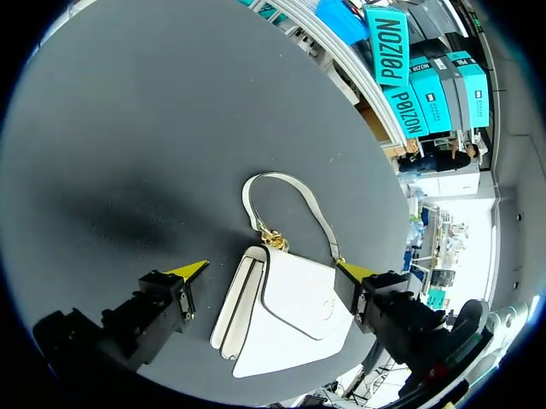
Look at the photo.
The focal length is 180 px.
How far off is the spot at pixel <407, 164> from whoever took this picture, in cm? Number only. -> 312.8
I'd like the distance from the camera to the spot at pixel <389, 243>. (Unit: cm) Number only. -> 45.0
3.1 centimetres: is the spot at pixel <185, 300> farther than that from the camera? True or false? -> True
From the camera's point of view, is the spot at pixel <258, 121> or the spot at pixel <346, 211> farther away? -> spot at pixel <346, 211>
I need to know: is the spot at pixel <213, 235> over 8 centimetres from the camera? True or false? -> True
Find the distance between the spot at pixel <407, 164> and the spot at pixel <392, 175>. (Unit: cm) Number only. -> 379.6
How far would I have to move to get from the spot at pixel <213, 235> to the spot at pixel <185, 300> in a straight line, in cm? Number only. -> 9.9
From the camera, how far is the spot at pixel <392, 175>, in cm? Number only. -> 48.4
